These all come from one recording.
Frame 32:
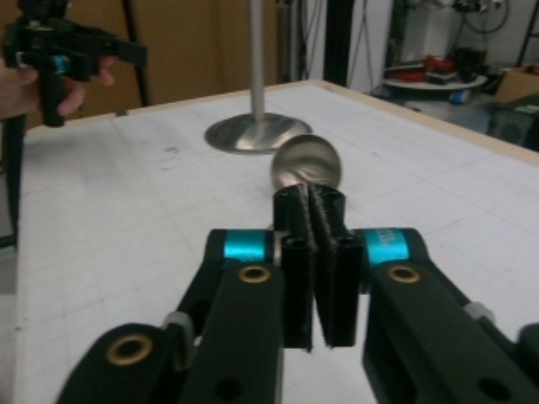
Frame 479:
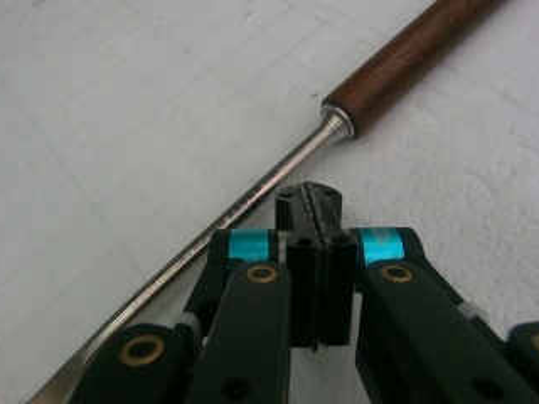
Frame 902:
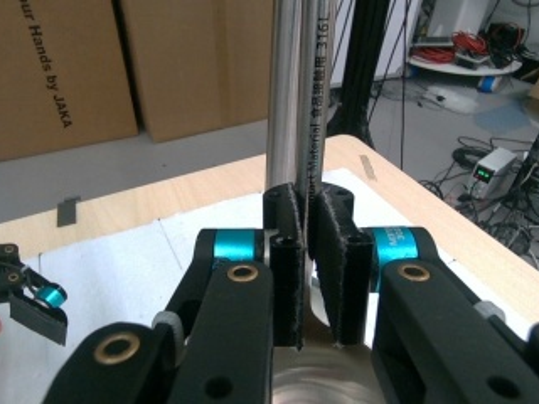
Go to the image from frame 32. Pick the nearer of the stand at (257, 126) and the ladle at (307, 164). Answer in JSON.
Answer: {"value": "ladle"}
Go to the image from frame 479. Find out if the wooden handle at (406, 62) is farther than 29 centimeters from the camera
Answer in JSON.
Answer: {"value": false}
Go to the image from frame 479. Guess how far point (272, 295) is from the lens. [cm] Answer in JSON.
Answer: {"value_cm": 6.3}
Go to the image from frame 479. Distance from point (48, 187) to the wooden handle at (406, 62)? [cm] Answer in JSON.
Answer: {"value_cm": 13.6}
